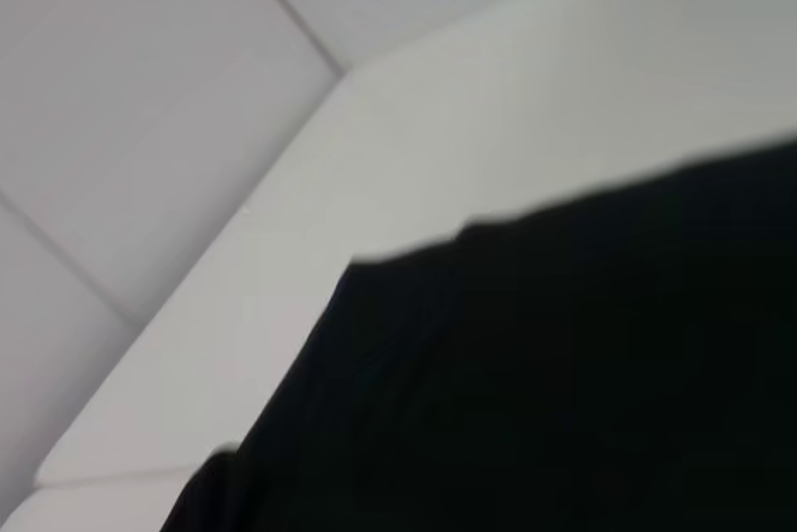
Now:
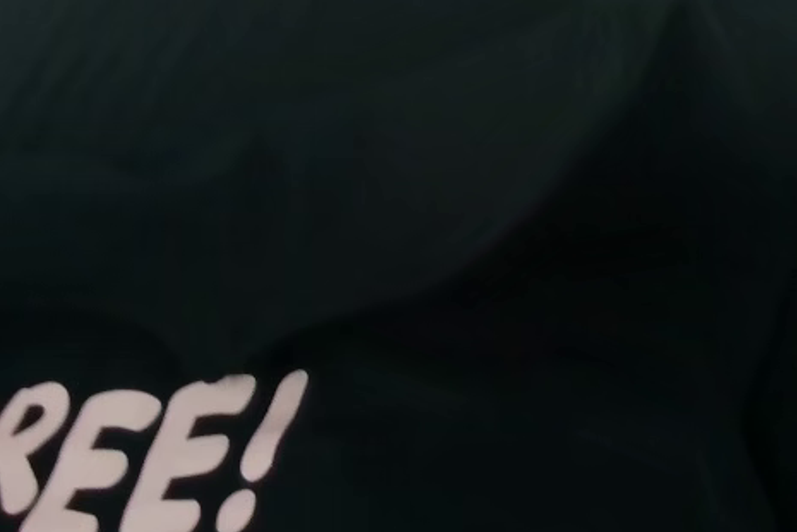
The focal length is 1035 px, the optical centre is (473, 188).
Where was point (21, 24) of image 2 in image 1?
[350, 373]
